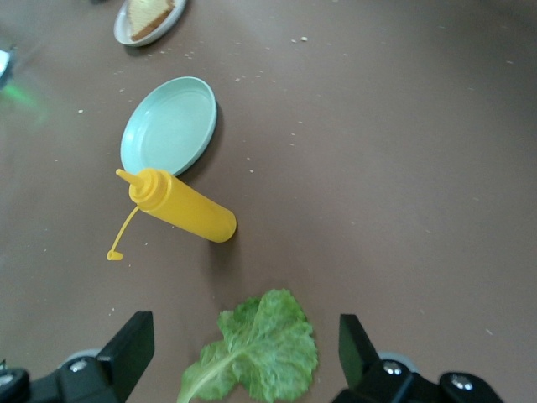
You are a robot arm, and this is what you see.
Getting the TCP in line with the bottle takes 9.7 centimetres to the left and 5.2 centimetres up.
The separation between the fingertips and the lettuce measures 21.0 centimetres.
The range from the camera to the bottle is 31.2 centimetres.
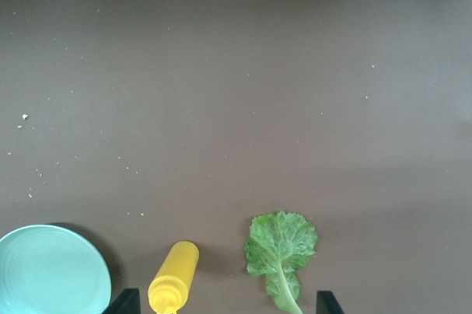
The separation between the fingertips and the bottle measures 21.0 centimetres.
The range from the camera to the lettuce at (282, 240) is 47.8 centimetres.
